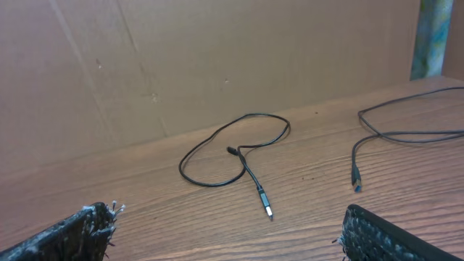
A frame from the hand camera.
1. With 5.3 in more along my pointing direction, would I still be short of the small plug at (x=357, y=183)? Yes or no?
yes
2. The small plug at (x=357, y=183), relative to the gripper: left side or right side?
right
